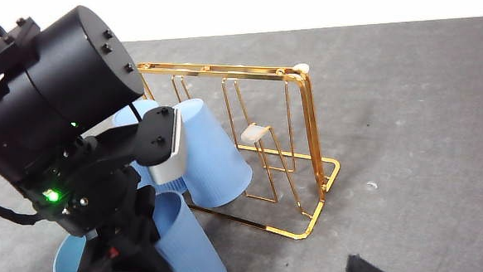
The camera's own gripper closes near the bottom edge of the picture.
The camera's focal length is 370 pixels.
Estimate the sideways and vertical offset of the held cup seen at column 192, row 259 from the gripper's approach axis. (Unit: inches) In the gripper frame, pointing the fingers straight at the held cup seen at column 192, row 259 calls for a shift of 1.3 inches left and 4.8 inches down.
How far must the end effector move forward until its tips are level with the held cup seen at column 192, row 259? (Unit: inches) Approx. 7.4 inches.
